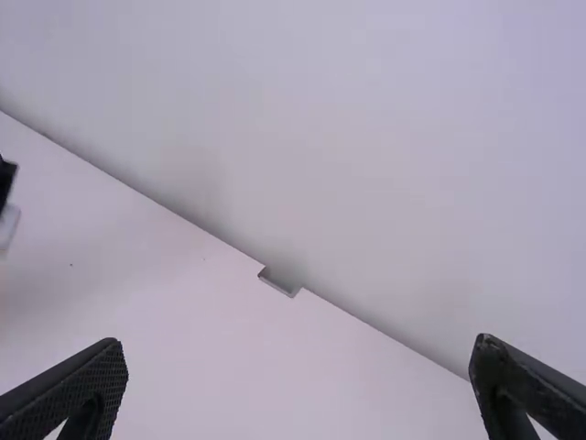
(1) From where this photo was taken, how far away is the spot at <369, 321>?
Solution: Somewhere near 0.55 meters.
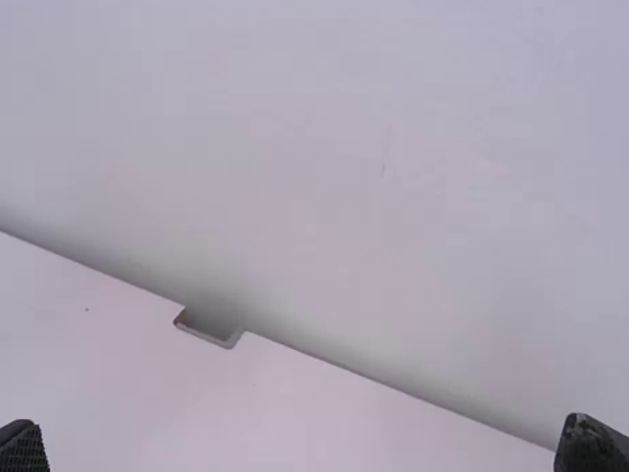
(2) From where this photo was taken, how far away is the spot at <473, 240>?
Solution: Somewhere near 0.42 meters.
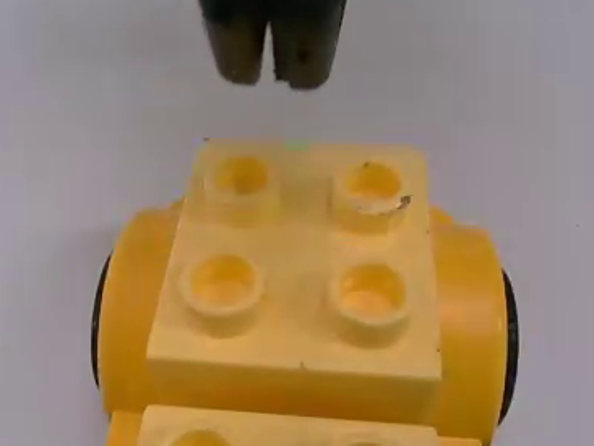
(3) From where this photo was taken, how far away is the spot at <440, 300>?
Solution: Somewhere near 0.08 meters.
